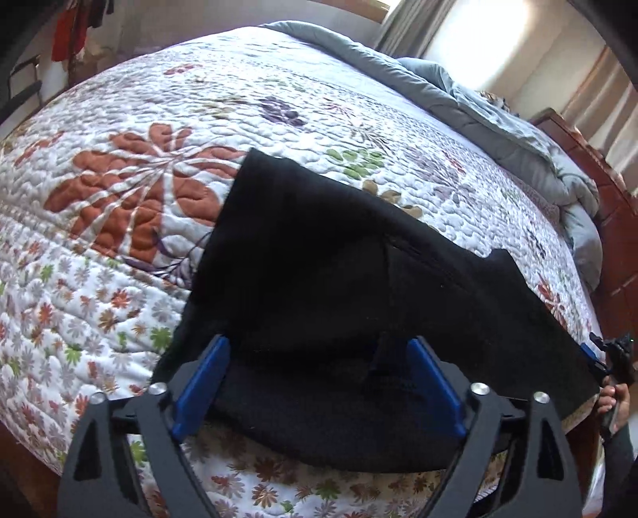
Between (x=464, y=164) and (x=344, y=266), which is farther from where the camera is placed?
(x=464, y=164)

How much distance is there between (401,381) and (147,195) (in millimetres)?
211

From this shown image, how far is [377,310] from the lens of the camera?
0.134 m

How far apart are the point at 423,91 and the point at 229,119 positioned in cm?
103.9

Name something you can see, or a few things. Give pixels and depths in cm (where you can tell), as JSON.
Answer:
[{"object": "grey duvet", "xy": [479, 99], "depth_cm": 80.8}, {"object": "wooden headboard", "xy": [599, 160]}, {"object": "floral quilt", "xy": [139, 139], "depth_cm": 16.4}]

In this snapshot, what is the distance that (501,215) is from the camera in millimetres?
396

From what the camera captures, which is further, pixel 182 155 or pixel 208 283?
pixel 182 155

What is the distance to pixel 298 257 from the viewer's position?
0.139 metres

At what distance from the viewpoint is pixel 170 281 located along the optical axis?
12.8 cm

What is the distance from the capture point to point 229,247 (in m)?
0.128

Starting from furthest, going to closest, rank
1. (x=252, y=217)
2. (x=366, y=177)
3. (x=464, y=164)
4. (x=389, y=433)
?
(x=464, y=164)
(x=366, y=177)
(x=252, y=217)
(x=389, y=433)

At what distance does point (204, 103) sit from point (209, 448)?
35.7 cm

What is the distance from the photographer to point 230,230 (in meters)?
0.130

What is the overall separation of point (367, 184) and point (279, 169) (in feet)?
0.433

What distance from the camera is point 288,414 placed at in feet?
0.338

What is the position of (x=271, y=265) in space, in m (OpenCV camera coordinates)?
(-0.026, -0.003, 0.133)

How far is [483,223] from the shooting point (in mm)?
331

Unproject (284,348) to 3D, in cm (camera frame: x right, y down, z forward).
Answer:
(-1.7, 3.9, 11.8)
